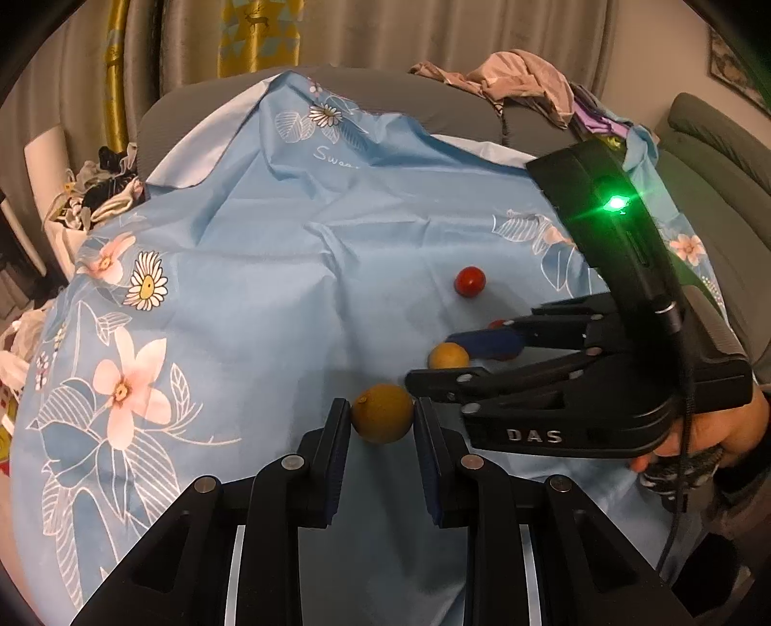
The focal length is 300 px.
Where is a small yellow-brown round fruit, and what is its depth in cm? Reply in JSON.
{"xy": [381, 413], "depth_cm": 10.7}
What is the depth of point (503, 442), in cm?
9.5
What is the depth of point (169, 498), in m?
0.11
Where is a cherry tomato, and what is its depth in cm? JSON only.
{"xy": [470, 281], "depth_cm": 24.1}
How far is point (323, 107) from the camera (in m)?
0.39
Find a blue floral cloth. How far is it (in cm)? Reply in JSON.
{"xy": [290, 261], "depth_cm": 20.7}
